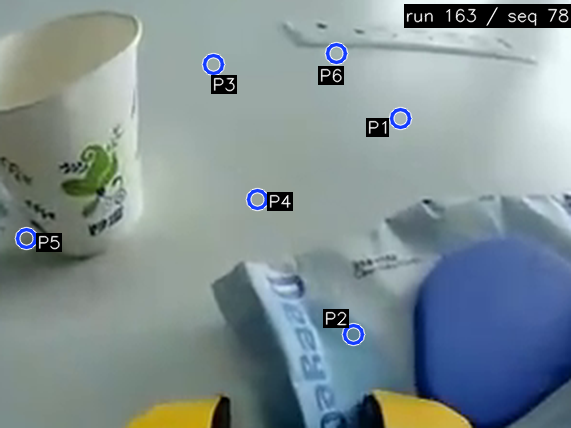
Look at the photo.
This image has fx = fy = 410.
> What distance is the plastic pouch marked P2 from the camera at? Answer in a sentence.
I'd estimate 13.6 centimeters.
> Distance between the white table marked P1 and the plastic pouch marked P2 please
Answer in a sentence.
The distance is about 16.1 centimeters.
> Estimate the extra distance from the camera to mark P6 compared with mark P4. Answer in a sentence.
It's 11.8 centimeters farther away.
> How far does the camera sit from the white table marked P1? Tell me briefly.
Roughly 25.0 centimeters from the viewpoint.
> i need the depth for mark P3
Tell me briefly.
Looks like 27.5 centimeters.
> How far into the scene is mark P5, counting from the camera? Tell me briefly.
15.9 centimeters or so.
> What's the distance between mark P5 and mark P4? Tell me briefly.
Looks like 11.1 centimeters.
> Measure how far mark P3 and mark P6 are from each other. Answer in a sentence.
The distance is about 10.0 centimeters.
